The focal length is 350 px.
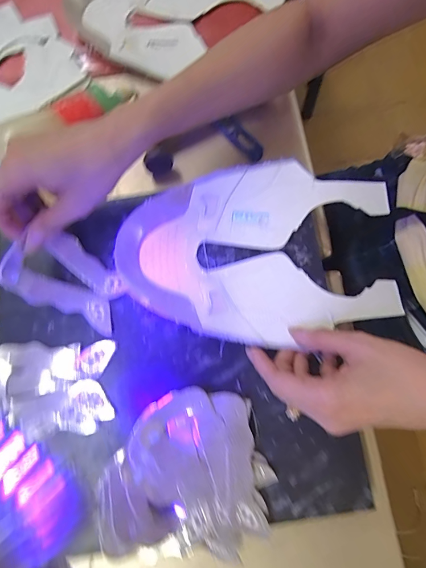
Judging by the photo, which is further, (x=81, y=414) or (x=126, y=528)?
(x=81, y=414)

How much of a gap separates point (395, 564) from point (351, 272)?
0.28 m

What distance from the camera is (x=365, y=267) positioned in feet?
1.32

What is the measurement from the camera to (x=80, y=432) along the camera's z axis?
0.29 meters

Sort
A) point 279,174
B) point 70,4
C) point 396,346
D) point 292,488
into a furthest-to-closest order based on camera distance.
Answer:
point 70,4 > point 279,174 > point 292,488 > point 396,346

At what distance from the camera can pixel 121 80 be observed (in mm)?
402

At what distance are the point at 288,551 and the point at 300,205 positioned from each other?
303 millimetres

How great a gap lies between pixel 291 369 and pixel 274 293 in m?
0.07

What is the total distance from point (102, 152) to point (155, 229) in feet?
0.28

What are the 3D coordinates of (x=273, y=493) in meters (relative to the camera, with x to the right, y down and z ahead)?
(0.049, 0.171, 0.282)

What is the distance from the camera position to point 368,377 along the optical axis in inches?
9.04

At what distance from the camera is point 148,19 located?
1.406 ft

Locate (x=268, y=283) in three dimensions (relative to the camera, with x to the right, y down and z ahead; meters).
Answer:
(0.051, -0.001, 0.315)

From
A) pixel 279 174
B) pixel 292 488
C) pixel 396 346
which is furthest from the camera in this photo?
pixel 279 174

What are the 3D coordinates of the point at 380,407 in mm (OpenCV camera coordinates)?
(108, 80, 224)

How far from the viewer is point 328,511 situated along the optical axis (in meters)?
0.28

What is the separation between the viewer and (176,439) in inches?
10.97

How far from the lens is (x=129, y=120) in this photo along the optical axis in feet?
0.87

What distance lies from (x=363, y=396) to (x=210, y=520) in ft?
0.50

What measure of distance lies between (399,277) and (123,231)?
304 mm

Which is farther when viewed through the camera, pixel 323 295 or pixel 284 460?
pixel 323 295

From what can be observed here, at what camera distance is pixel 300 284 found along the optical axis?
12.44 inches

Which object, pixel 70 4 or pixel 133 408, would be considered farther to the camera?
pixel 70 4
